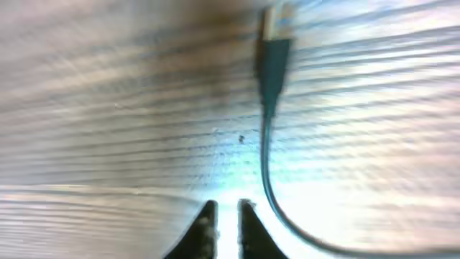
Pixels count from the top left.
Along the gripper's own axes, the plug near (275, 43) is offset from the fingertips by two centimetres to the right, six centimetres up and four centimetres forward.
